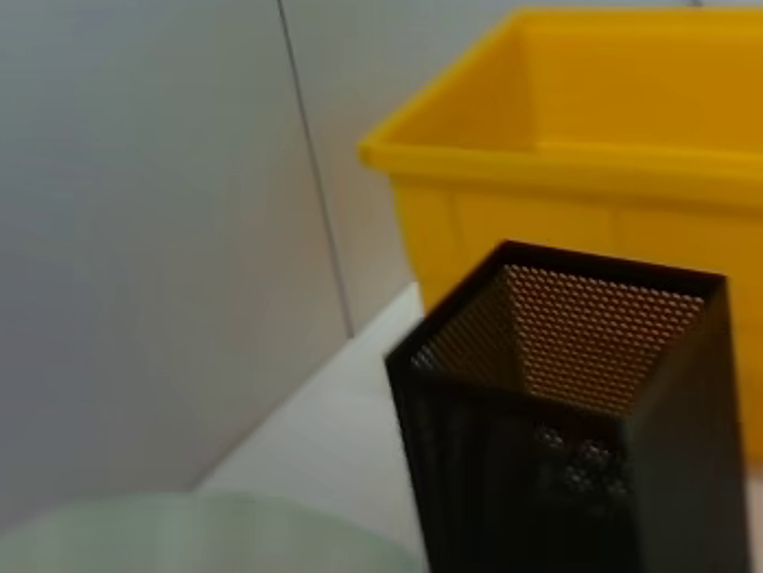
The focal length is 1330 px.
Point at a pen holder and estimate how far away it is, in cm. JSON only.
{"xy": [584, 460], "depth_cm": 34.2}
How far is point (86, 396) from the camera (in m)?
0.47
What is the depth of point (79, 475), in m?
0.47
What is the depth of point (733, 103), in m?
0.53
